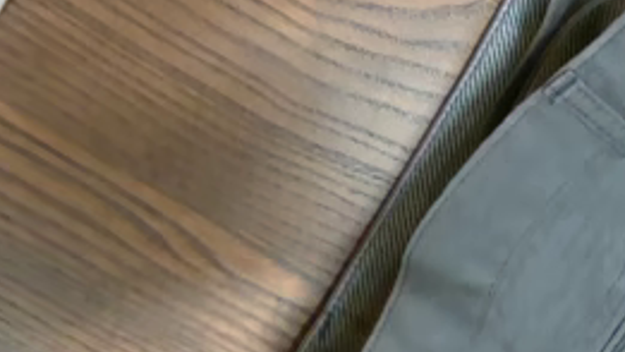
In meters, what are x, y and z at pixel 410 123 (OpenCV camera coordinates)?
(0.037, -0.019, 0.285)

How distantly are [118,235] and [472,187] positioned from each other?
0.419ft

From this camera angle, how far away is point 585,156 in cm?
29.0

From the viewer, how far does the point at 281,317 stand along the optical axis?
11.42 inches

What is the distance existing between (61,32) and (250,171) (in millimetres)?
78

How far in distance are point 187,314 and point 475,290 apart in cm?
10.7

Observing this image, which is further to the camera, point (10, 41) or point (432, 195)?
point (432, 195)

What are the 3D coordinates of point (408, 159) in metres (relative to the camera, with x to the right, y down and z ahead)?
(0.036, -0.006, 0.287)

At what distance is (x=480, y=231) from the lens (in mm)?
291

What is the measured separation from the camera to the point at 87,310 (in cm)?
28.1

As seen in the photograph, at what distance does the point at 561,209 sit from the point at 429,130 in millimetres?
61

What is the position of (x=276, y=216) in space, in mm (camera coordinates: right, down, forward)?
(-12, 15, 284)

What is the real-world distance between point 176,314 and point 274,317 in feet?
0.114

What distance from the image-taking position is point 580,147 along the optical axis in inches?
11.37

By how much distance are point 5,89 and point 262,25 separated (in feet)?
0.286

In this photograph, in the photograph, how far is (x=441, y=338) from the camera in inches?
11.72

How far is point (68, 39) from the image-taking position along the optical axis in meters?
0.268

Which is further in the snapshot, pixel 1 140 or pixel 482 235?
pixel 482 235

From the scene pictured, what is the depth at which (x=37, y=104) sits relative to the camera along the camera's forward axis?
0.886 feet

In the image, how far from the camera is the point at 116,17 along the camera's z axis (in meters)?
0.269

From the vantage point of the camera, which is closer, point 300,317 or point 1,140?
point 1,140
